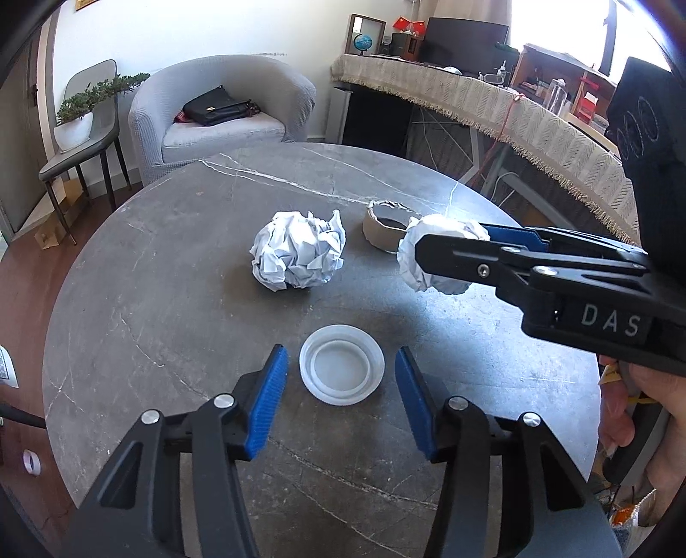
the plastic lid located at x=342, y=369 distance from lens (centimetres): 12
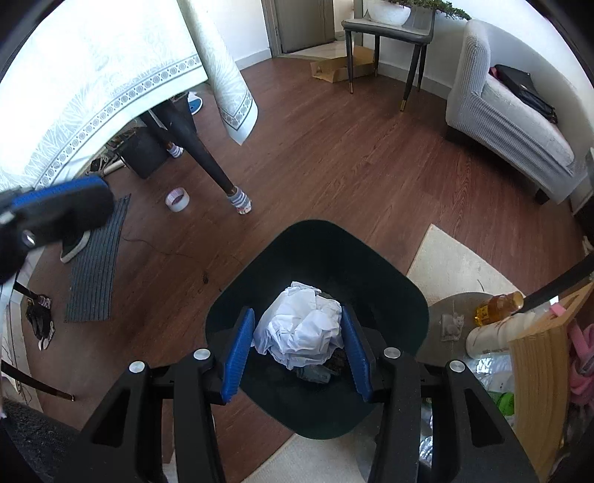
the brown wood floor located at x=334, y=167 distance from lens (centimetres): 73
